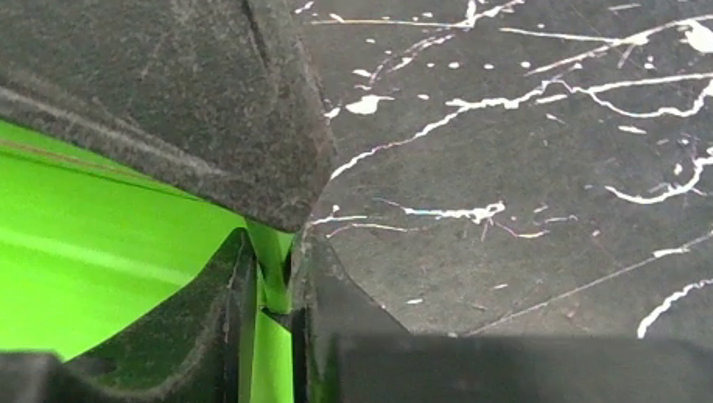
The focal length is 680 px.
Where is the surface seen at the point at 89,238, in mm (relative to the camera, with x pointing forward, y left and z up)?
(169, 69, -10)

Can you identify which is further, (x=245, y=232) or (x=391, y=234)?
(x=391, y=234)

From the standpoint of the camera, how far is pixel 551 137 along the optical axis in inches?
7.74

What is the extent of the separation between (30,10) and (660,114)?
184mm

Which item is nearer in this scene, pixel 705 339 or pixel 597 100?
pixel 705 339

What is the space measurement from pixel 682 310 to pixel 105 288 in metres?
0.147

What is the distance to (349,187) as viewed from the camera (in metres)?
0.186

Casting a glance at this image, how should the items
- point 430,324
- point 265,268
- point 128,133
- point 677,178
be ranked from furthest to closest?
point 677,178
point 430,324
point 265,268
point 128,133

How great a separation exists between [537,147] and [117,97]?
0.480 ft

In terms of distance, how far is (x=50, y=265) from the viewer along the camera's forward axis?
16.7 centimetres

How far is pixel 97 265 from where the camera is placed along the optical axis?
16.8 cm

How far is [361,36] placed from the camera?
0.672 ft

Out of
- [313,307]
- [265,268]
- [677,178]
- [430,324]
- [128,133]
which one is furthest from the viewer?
[677,178]

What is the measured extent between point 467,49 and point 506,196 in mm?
49

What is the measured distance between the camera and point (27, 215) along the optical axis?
17.1 cm

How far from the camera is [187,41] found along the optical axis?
0.239ft

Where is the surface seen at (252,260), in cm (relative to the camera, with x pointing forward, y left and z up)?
(12.2, 1.9, -1.1)

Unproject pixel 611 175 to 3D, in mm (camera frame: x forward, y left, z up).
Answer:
(194, -71, 8)

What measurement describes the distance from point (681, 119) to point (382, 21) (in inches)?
3.64

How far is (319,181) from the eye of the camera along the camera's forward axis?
0.086 metres

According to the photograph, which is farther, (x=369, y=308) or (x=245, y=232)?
(x=245, y=232)

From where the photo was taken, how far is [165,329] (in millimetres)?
85

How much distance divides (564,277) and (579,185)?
0.089ft
